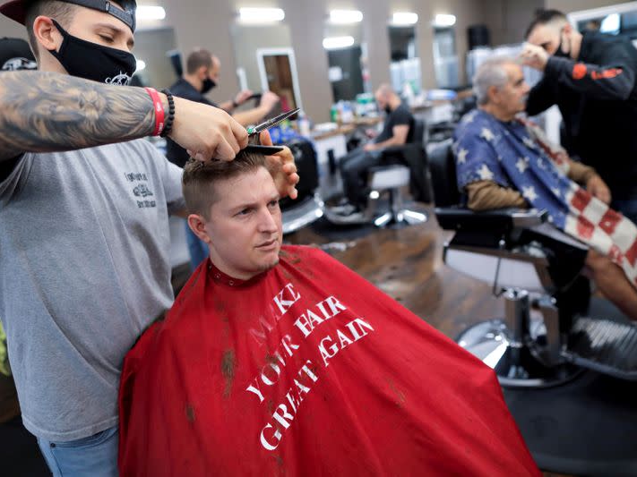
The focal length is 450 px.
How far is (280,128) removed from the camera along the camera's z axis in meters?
3.91

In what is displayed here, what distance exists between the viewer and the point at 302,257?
4.13 ft

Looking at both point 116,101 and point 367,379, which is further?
point 367,379

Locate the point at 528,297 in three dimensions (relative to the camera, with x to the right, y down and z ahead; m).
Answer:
(0.95, 0.27, 2.02)

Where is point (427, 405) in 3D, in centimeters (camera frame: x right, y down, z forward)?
(24, 37, 99)

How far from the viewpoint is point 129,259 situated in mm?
947

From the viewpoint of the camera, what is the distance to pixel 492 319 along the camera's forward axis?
2.42 m

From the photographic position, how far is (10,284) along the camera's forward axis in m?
0.81

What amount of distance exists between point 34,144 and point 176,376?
1.80 feet

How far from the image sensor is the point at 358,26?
604 cm

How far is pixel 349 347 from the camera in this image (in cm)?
105

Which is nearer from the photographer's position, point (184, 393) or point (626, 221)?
point (184, 393)

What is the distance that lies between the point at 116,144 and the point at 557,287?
5.42 feet

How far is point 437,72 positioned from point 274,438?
782cm

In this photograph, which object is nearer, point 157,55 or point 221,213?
point 221,213

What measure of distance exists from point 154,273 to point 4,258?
1.02ft

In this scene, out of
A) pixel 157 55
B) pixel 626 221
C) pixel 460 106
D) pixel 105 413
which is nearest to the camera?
pixel 105 413

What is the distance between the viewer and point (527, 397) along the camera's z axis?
183 centimetres

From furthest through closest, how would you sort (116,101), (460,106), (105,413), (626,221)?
1. (460,106)
2. (626,221)
3. (105,413)
4. (116,101)

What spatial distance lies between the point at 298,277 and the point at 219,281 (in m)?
0.21

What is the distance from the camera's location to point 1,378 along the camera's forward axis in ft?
8.53

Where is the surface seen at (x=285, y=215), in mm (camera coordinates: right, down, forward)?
(-240, -170, 3303)

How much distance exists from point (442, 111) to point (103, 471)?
678cm
